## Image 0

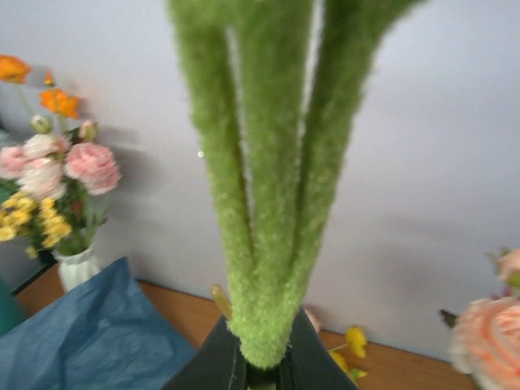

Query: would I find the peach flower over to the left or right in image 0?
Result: left
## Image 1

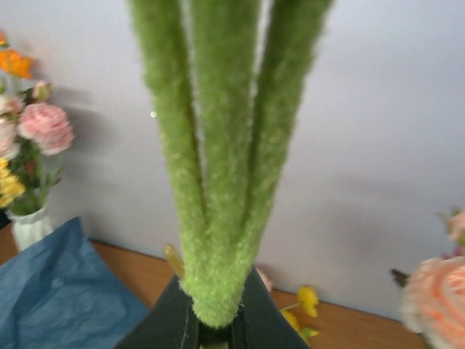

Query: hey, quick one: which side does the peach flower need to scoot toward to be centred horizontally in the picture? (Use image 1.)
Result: right
